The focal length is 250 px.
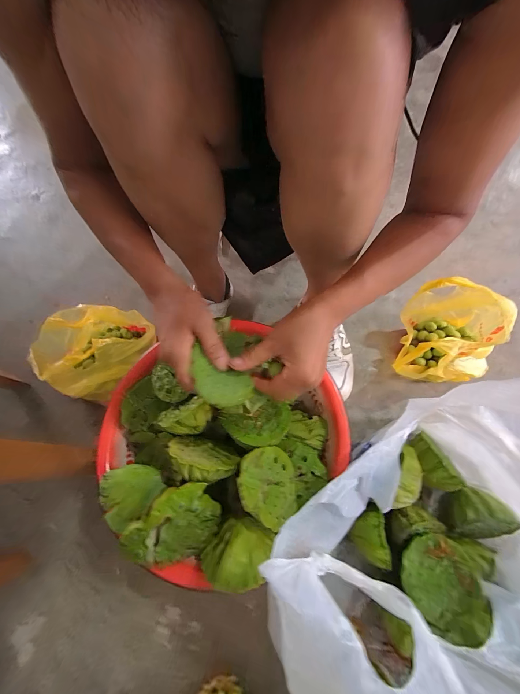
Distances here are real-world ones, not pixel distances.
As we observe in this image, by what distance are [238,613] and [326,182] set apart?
1.769ft

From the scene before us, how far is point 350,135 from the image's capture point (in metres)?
0.170

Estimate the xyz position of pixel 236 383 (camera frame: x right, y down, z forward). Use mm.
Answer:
(-25, 39, 272)

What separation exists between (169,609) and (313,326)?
0.452 meters

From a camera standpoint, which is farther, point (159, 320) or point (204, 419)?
point (204, 419)

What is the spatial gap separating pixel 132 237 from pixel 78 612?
53.1 centimetres

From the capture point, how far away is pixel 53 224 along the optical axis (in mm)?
690

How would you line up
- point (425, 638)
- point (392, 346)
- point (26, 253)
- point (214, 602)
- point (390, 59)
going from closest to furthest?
point (390, 59), point (425, 638), point (214, 602), point (392, 346), point (26, 253)

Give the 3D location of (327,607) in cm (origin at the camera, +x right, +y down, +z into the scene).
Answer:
(5.0, 19.4, 18.7)

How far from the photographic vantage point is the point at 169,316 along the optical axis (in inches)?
10.77

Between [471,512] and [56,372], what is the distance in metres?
0.655

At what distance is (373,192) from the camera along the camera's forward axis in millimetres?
218

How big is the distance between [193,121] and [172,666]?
2.013ft

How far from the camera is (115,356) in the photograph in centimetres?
43.1

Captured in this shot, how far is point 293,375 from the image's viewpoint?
247mm

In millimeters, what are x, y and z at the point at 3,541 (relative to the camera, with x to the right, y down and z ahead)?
(-380, 288, 372)

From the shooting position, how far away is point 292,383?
250 mm

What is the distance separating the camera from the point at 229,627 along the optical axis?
34.9cm

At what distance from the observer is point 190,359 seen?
0.262 meters

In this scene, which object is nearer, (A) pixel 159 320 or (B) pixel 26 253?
(A) pixel 159 320

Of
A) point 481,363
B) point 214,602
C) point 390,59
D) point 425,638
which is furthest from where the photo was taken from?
point 481,363

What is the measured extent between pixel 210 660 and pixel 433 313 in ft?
2.236
